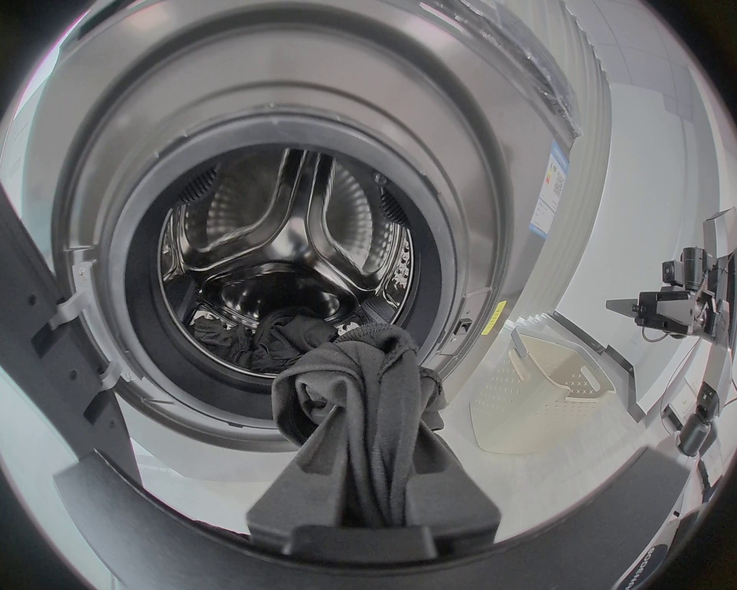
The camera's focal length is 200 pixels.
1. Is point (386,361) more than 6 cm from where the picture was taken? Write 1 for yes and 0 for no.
1
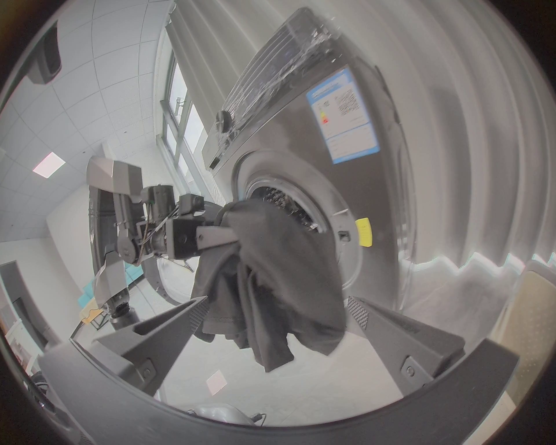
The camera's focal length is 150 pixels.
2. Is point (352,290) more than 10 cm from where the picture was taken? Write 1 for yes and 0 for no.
1
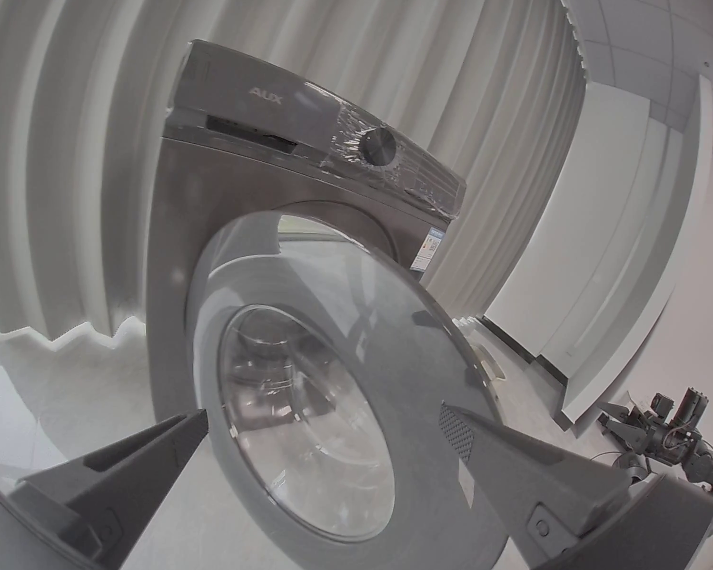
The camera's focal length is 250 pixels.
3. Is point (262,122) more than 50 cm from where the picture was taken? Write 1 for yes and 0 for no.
0
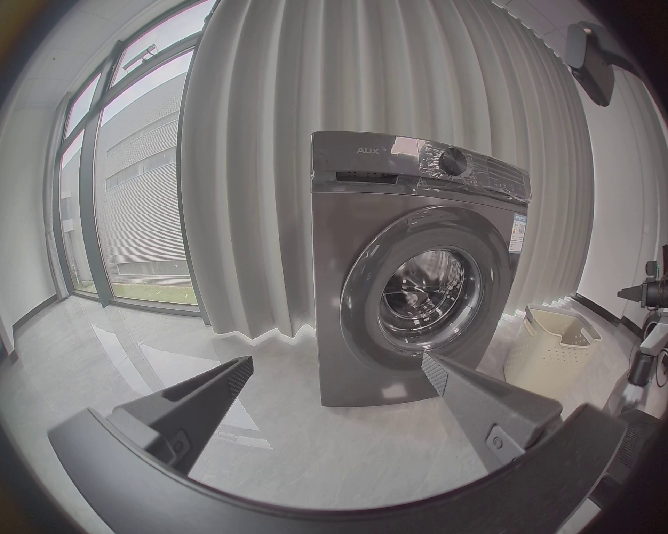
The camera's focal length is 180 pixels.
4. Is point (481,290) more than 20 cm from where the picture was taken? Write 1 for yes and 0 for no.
1
